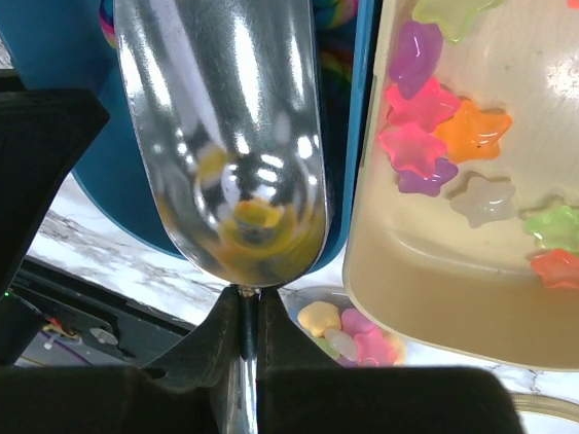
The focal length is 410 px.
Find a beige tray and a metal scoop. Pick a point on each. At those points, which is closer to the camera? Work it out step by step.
Beige tray: at (433, 301), depth ≈ 16.4 cm
Metal scoop: at (227, 125), depth ≈ 11.5 cm
Comparison: 11.5 < 16.4
Answer: metal scoop
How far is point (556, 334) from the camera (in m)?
0.153
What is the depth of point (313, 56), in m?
0.099
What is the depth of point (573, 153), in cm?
12.3
